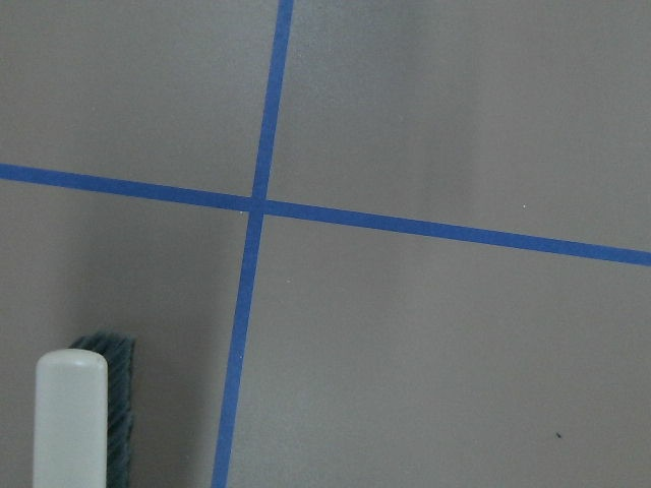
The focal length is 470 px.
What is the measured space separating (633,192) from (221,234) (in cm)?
30.0

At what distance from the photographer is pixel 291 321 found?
323 mm

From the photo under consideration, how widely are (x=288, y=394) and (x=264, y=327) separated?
0.049 meters

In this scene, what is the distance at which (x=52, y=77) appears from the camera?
1.028 ft

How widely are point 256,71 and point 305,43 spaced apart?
4.0cm

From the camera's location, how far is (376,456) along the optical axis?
0.325 metres

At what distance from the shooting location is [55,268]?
12.24 inches

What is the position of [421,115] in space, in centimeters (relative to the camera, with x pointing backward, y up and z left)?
(-33.3, 9.0, -6.7)

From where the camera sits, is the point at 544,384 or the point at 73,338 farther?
the point at 544,384

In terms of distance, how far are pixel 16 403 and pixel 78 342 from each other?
6.3 cm

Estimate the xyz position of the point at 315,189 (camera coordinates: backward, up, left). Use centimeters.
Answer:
(-32.6, 3.7, 0.8)

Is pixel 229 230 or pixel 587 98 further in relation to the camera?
pixel 587 98

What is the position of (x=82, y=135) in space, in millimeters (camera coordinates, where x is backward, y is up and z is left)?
(-314, 71, 163)

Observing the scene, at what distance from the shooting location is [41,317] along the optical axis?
0.310 metres

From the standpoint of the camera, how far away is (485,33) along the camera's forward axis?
1.110 feet

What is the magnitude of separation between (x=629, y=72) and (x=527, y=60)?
79 mm

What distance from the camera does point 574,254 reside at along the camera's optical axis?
1.115 feet

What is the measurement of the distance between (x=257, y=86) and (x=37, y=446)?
25.5 cm

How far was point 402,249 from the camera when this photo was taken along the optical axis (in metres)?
0.330

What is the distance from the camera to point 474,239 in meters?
0.334
